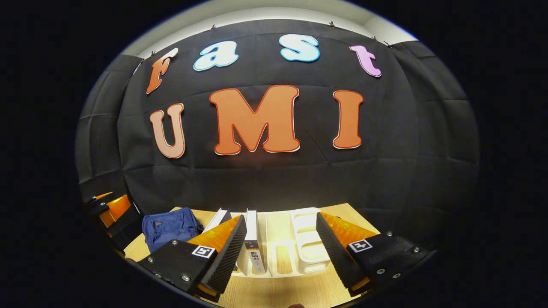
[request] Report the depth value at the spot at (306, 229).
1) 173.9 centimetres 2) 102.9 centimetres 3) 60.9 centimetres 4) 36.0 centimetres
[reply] 4
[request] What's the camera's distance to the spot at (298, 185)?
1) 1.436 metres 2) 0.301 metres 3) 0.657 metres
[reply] 3
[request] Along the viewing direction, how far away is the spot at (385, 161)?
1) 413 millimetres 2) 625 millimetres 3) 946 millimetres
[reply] 2
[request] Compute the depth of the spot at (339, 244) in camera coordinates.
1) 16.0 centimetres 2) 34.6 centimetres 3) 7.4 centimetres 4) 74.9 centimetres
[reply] 3
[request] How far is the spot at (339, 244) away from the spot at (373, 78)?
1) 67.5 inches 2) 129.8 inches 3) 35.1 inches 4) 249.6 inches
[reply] 3
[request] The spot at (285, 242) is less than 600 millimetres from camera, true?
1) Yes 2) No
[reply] 1
